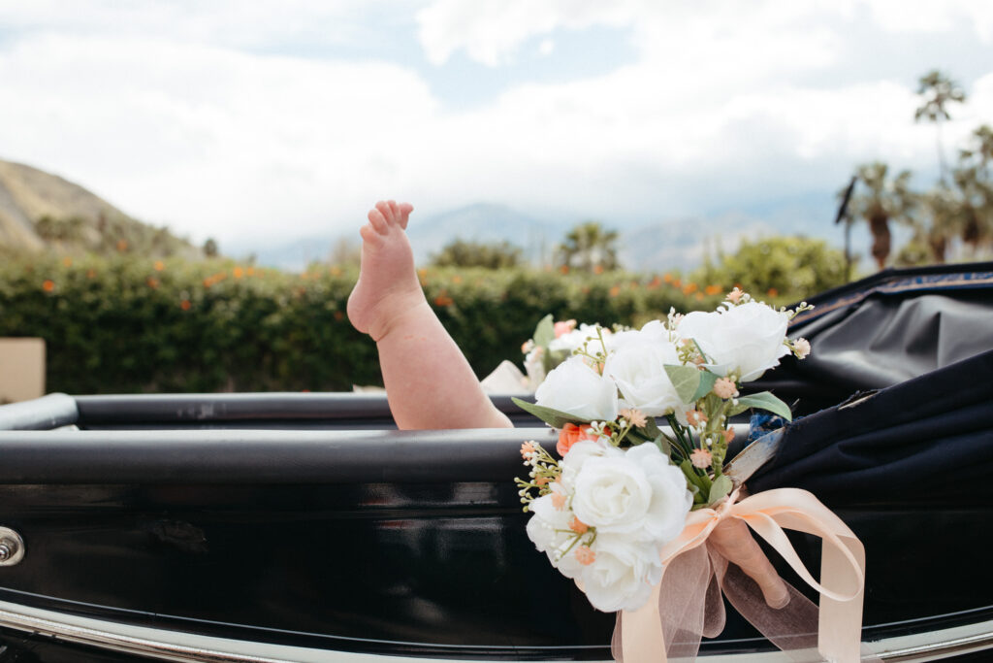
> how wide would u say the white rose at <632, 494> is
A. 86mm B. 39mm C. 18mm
A. 86mm
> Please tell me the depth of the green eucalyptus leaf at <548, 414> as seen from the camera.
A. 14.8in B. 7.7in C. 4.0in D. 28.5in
D. 28.5in
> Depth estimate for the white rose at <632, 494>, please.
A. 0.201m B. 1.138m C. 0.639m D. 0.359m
C. 0.639m
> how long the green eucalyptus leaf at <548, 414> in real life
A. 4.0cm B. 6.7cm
B. 6.7cm
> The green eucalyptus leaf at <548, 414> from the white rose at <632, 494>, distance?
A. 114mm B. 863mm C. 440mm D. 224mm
A. 114mm
